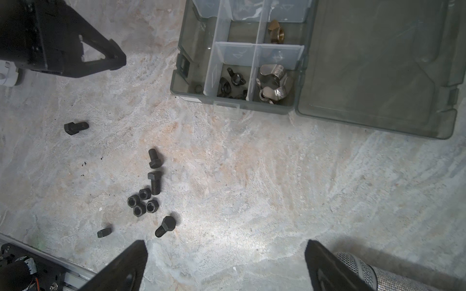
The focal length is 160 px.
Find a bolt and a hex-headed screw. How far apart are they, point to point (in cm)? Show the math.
Bolt: at (169, 223), depth ≈ 30.2 cm
Hex-headed screw: at (156, 162), depth ≈ 30.8 cm
Offset in the image plane ≈ 10.9 cm
Depth offset = 30.8 − 30.2 = 0.6 cm
Straight-line distance = √(offset in the image plane² + depth offset²) = √(10.9² + 0.6²) = 10.9 cm
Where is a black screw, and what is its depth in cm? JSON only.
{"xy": [73, 127], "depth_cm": 36.2}
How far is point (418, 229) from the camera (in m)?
0.23
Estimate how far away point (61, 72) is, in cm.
18.9
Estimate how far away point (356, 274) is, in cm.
20.8
